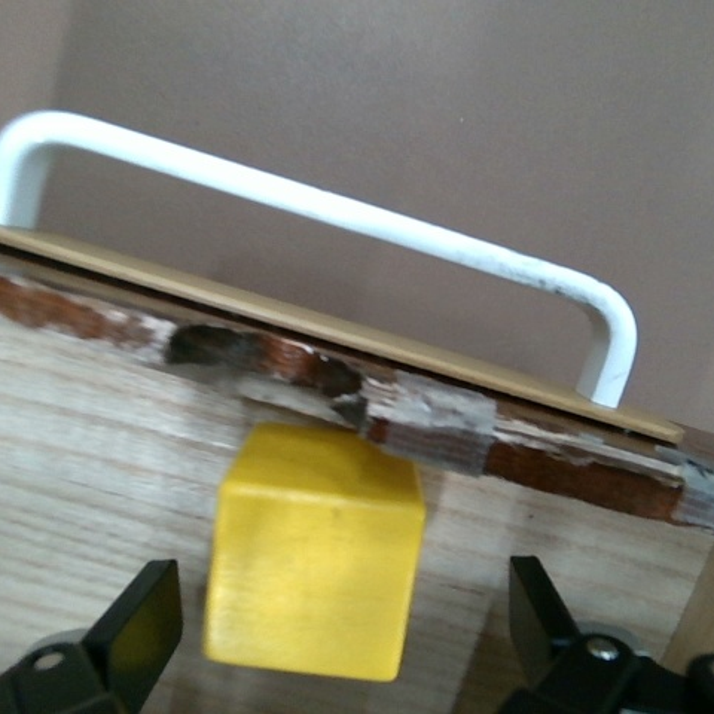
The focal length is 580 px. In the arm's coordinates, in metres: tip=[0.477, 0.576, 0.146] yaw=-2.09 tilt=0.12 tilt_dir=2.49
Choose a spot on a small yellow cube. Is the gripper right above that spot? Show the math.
Small yellow cube: pixel (313, 549)
Where the gripper would land: (345, 568)
Error right in the picture ~ -0.006 m
Error up in the picture ~ 0.022 m
Picture right, in the arm's axes = (cos(yaw), sin(yaw)) = (cos(-2.09), sin(-2.09)) = (-0.496, -0.868)
Picture up, in the arm's axes = (-sin(yaw), cos(yaw)) = (0.868, -0.496)
Move = error right * picture right + error up * picture up = -0.006 * (-0.496, -0.868) + 0.022 * (0.868, -0.496) = (0.022, -0.006) m
New position = tip + move = (0.477, 0.576) + (0.022, -0.006) = (0.499, 0.570) m
Length of the move = sqrt(0.022**2 + (-0.006)**2) = 0.023 m
Lined up (within 0.02 m)? 0.023 >= 0.02, so no
